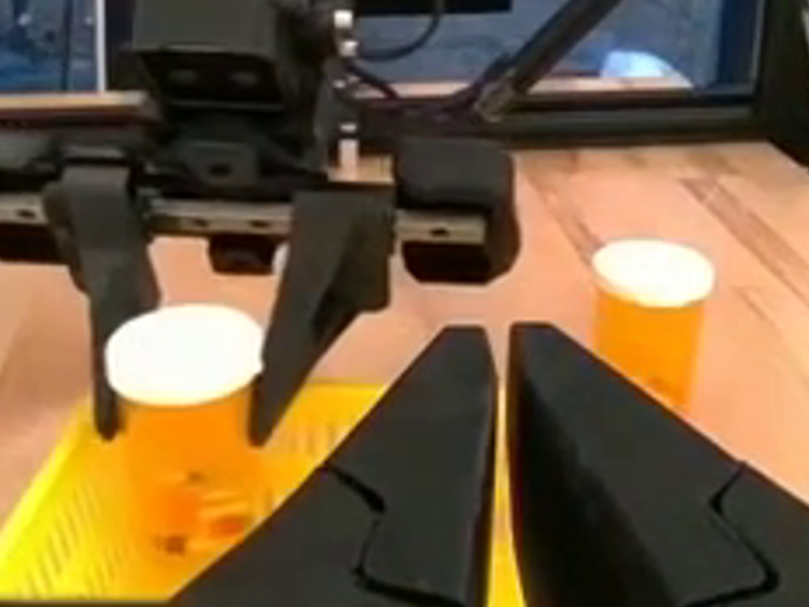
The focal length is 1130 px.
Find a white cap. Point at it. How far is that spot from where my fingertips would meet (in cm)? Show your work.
Where the fingertips would meet: at (499, 376), depth ≈ 11.0 cm
White cap: at (186, 347), depth ≈ 32.8 cm
Ahead = object depth − fingertip depth = 32.8 − 11.0 = 21.8 cm
Right of the fingertips ≈ -7.0 cm
Down from the fingertips ≈ 3.0 cm
Straight-line distance = √(ahead² + right² + down²) = √(21.8² + (-7.0)² + 3.0²) = 23.1 cm
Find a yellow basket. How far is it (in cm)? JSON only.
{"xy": [61, 552], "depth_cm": 29.5}
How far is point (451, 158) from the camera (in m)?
0.361
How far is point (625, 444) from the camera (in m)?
0.079
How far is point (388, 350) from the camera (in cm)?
50.7
